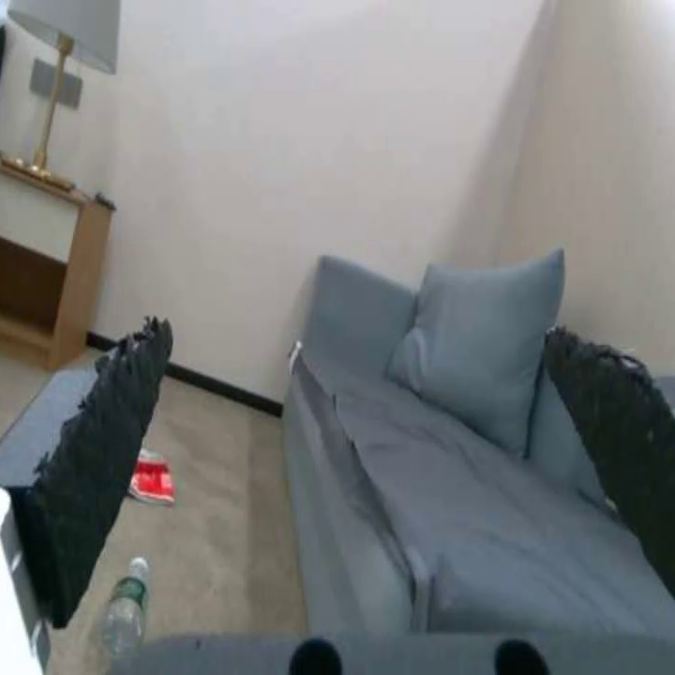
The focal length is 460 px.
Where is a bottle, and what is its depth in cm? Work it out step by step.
Pixel: (124, 609)
Edges: (107, 604), (146, 612)
Size in the image = sqrt((146 - 107)^2 + (612 - 604)^2) = 40 px
Actual size: about 5.7 cm
Depth = focal length * actual size / size in the image = 460 * 5.7 / 40 = 65.5 cm
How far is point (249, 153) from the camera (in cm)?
190.3
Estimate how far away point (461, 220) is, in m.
2.05
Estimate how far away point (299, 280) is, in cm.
197.7
